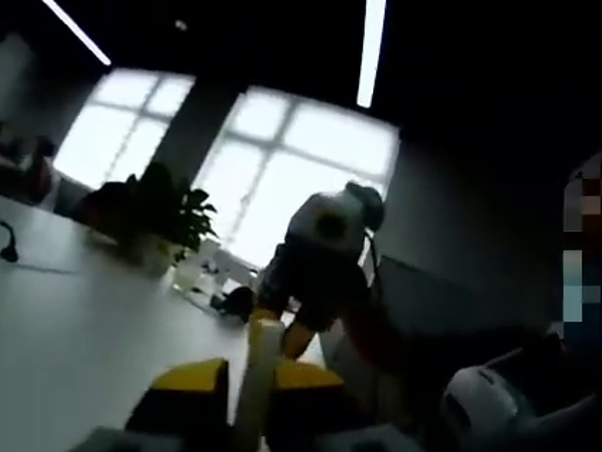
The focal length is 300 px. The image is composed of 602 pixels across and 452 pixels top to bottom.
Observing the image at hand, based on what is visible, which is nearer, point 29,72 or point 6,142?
point 6,142

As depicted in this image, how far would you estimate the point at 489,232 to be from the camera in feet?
8.052

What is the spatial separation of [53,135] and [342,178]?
391.0cm

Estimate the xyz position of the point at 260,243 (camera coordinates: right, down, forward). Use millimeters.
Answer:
(-356, 160, 2657)

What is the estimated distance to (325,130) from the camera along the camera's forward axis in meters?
2.866

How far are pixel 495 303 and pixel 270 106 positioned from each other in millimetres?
2938

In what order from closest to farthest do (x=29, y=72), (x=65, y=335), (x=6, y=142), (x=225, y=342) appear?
(x=65, y=335) → (x=225, y=342) → (x=6, y=142) → (x=29, y=72)

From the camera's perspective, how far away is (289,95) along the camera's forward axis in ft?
9.732

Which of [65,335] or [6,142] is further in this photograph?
[6,142]

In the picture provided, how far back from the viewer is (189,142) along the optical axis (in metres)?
2.842

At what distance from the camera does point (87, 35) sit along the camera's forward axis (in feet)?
7.713

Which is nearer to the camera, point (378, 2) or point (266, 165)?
point (378, 2)

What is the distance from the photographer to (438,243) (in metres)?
2.490

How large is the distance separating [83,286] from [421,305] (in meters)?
2.358

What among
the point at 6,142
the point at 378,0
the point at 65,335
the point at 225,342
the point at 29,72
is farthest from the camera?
the point at 29,72

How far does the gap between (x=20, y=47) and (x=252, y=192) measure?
4322mm

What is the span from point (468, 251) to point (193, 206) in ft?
7.916

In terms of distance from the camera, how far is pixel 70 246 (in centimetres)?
65.3

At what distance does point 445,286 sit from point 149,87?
12.675 ft

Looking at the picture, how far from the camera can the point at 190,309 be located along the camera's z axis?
2.381 feet

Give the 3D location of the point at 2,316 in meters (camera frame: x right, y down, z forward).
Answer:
(-0.319, 0.104, 0.190)

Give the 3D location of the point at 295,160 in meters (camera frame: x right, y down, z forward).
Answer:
(-0.046, -0.619, 2.816)

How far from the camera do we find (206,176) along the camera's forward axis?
2.817 m
